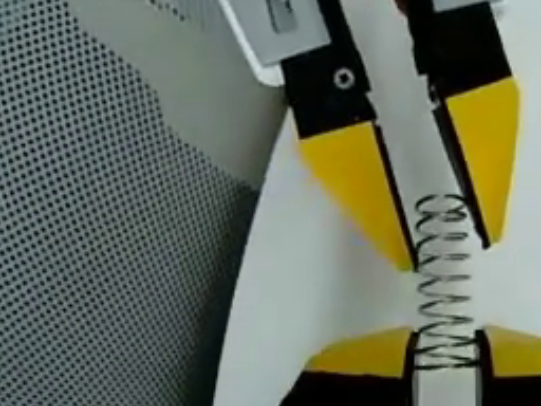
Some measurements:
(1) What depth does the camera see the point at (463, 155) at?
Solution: 11.0 centimetres.
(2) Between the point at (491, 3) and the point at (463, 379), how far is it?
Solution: 16.6 centimetres.
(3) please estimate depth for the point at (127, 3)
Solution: 20.4 centimetres.
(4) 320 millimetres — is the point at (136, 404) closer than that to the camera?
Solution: Yes.
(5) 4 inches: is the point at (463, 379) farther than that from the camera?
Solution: Yes.
